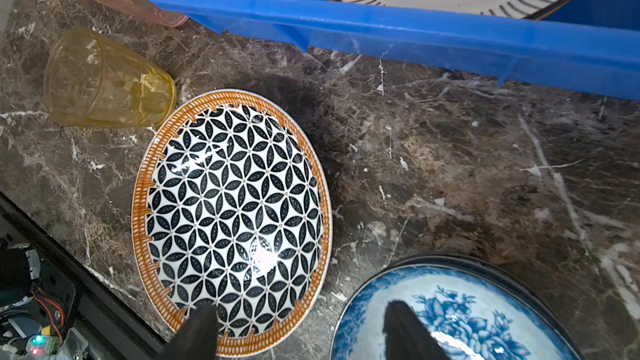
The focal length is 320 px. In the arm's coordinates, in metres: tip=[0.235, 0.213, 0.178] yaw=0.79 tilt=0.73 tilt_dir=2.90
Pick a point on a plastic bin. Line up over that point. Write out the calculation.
Plastic bin: at (388, 28)
Where the gripper would land: (390, 237)
Gap right in the picture ≈ 0.020 m
Gap up in the picture ≈ 0.112 m
Picture right, in the arm's axes = (cos(yaw), sin(yaw)) = (cos(0.79), sin(0.79)) = (0.704, 0.710)
Picture up, in the arm's axes = (-sin(yaw), cos(yaw)) = (-0.710, 0.704)
Move = gap right * picture right + gap up * picture up = 0.020 * (0.704, 0.710) + 0.112 * (-0.710, 0.704) = (-0.065, 0.093) m
Target = tip + move = (0.235, 0.213) + (-0.065, 0.093) = (0.170, 0.306) m
Distance to move = sqrt((-0.065)^2 + 0.093^2) = 0.113 m
Already lined up (within 0.02 m)? 0.113 >= 0.02, so no
